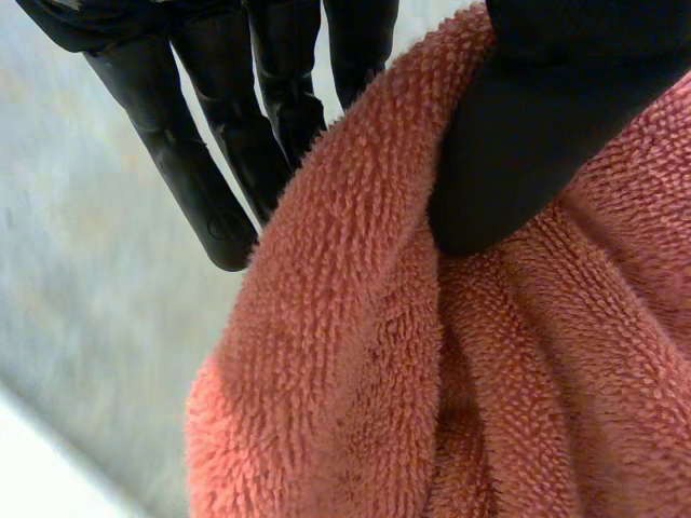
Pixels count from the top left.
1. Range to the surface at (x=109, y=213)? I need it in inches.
Around 18.8 inches.
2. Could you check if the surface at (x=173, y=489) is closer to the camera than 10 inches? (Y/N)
N
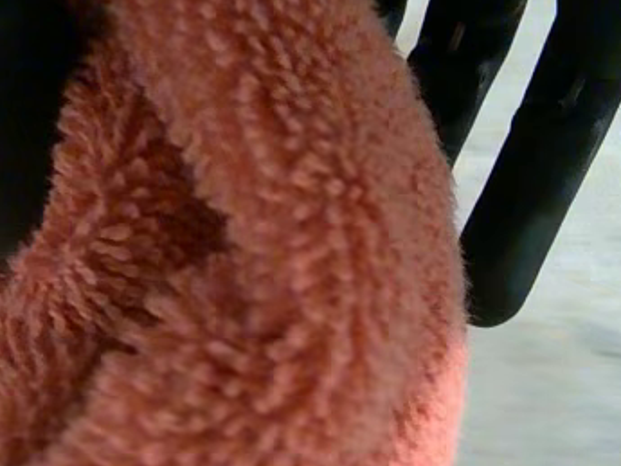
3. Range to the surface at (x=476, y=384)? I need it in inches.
Around 21.1 inches.
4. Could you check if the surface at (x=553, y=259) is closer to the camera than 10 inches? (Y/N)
N
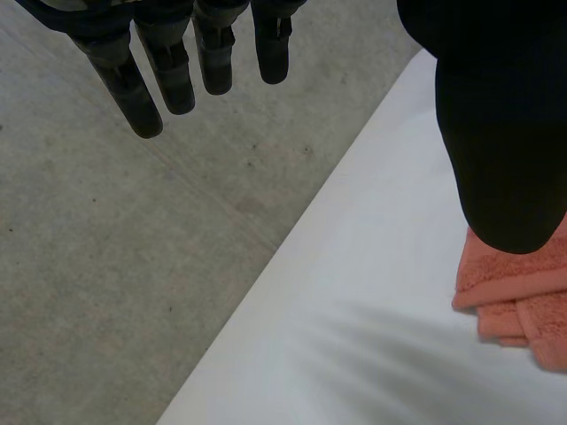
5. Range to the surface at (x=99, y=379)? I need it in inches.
Around 22.2 inches.
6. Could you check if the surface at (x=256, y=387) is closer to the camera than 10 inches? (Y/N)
N
